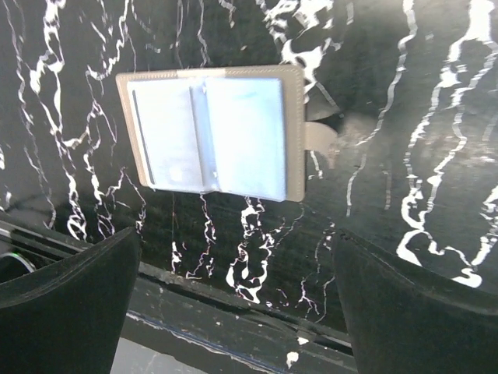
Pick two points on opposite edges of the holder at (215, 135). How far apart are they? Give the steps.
True size ≈ 10.0 cm
Edges: (223, 69), (229, 193)
Apparent size = √((229 − 223)² + (193 − 69)²) = 124 px
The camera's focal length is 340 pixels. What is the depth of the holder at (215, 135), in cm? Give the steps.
Depth = focal length × true size ÷ apparent size = 340 × 10.0 ÷ 124 = 27.4 cm
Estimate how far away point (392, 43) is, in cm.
21.2
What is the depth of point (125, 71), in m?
0.286
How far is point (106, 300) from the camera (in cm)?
11.1
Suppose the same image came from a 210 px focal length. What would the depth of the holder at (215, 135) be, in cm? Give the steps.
Depth = focal length × true size ÷ apparent size = 210 × 10.0 ÷ 124 = 16.9 cm
